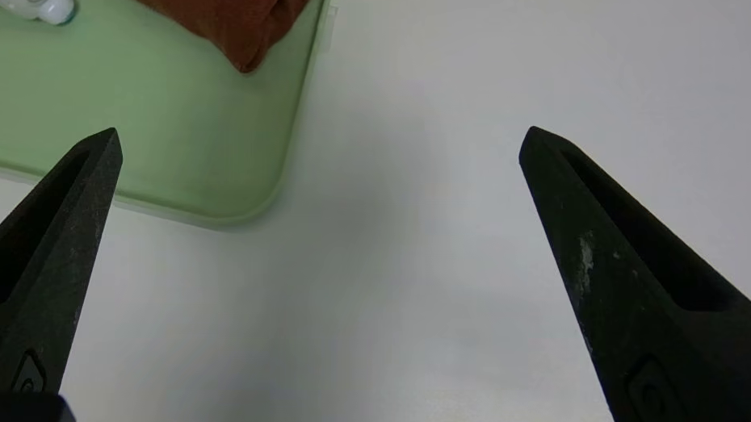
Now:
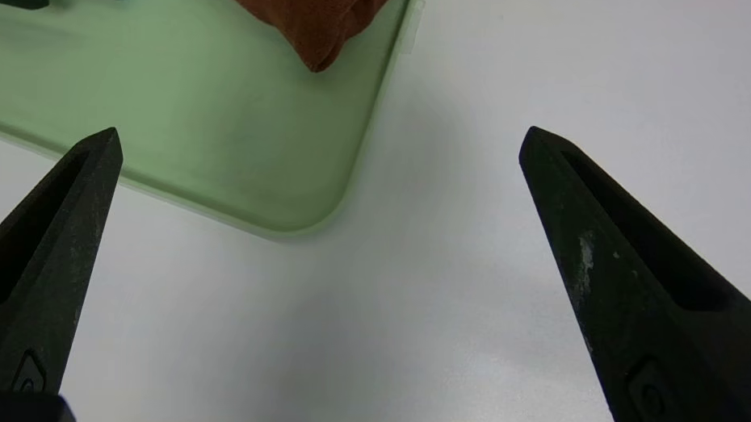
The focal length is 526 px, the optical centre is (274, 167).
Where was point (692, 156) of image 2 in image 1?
[569, 120]
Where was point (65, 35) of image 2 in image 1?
[10, 62]
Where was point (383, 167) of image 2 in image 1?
[313, 155]
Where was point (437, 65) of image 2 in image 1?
[352, 62]
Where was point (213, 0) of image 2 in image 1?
[149, 20]
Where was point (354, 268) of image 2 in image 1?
[293, 248]
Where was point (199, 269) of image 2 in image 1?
[151, 266]
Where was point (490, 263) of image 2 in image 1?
[413, 229]
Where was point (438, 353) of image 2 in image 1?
[374, 316]
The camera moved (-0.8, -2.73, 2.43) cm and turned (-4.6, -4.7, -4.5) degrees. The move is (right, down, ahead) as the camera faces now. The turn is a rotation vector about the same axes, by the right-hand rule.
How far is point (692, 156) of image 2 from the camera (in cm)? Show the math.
Match in image 1: (569, 120)
Lens distortion: small
With the camera's turn undone = (569, 120) rotated by (4.6, 4.7, 4.5) degrees = (636, 100)
Parallax in x = 636 − 692 = -56 px
Pixels from centre = 636 − 274 = 362 px
Depth = (focal length × move right − pixels from centre × move ahead) / parallax = (526 × (-0.8) − 362 × 2.43) / (-56) = (-420.8 − 879.66) / (-56) = -1300.46 / (-56) = 23.2 cm
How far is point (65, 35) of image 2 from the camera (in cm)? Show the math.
Match in image 1: (10, 62)
Lens distortion: small
With the camera's turn undone = (10, 62) rotated by (4.6, 4.7, 4.5) degrees = (68, 3)
Parallax in y = 3 − 35 = -32 px
Pixels from centre = 3 − 167 = -164 px
Depth = (focal length × move down − pixels from centre × move ahead) / parallax = (526 × (-2.73) − (-164) × 2.43) / (-32) = (-1435.98 − (-398.52)) / (-32) = -1037.46 / (-32) = 32.4 cm
